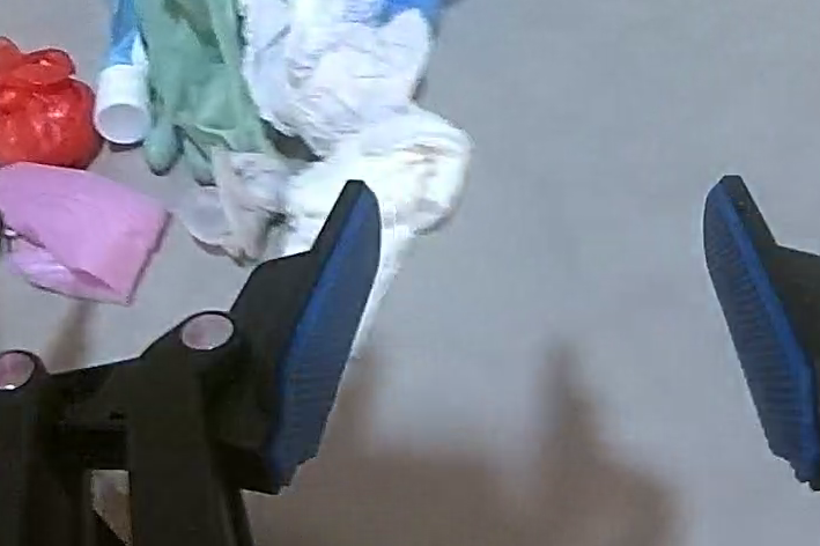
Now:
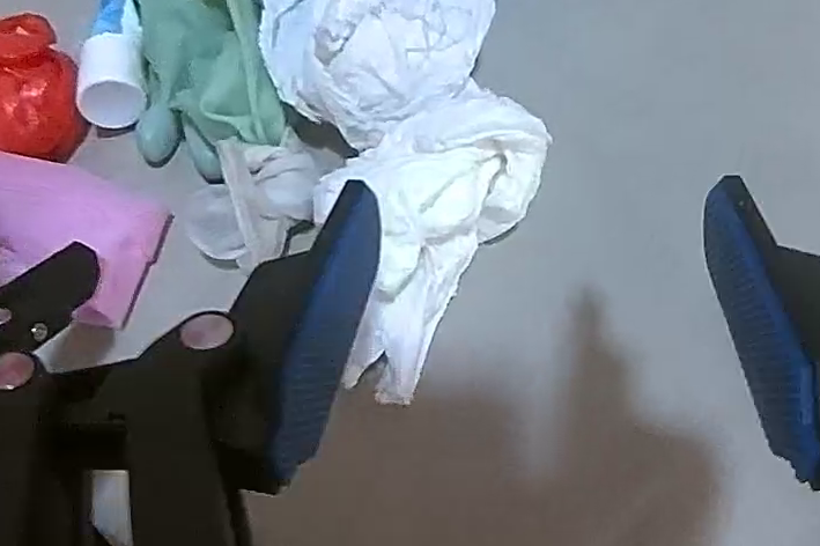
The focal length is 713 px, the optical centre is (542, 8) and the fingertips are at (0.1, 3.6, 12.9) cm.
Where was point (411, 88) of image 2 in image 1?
[362, 106]
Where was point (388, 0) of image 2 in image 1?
[344, 38]
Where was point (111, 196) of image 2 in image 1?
[120, 196]
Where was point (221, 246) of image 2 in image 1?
[210, 233]
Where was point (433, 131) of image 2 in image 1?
[376, 139]
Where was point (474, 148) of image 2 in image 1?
[407, 152]
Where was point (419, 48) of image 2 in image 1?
[369, 75]
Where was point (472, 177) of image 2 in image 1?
[405, 175]
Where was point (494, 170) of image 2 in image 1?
[424, 170]
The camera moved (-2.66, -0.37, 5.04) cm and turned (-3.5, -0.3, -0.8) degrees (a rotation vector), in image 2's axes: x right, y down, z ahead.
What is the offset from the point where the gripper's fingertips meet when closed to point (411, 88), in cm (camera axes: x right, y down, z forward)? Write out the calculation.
Match in image 1: (362, 106)
Lens distortion: too large to triangulate
Depth by eye ≈ 20.2 cm
Right of the camera = (x − centre x) × depth / focal length = (411 − 542) × 20.2 / 713 = -3.7 cm
Down from the camera = (y − centre y) × depth / focal length = (88 − 8) × 20.2 / 713 = 2.3 cm
From the fingertips = (right, down, depth) − fingertips = (-3.7, 2.3, 20.2) − (0.1, 3.6, 12.9) = (-3.8, -1.3, 7.3) cm
Between the fingers? no
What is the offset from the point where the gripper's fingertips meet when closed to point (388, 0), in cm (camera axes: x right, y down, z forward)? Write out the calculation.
Match in image 1: (344, 38)
Lens distortion: too large to triangulate
Depth by eye ≈ 21.4 cm
Right of the camera = (x − centre x) × depth / focal length = (388 − 542) × 21.4 / 713 = -4.6 cm
Down from the camera = (y − centre y) × depth / focal length = (0 − 8) × 21.4 / 713 = -0.2 cm
From the fingertips = (right, down, depth) − fingertips = (-4.6, -0.2, 21.4) − (0.1, 3.6, 12.9) = (-4.7, -3.8, 8.5) cm
Between the fingers? no
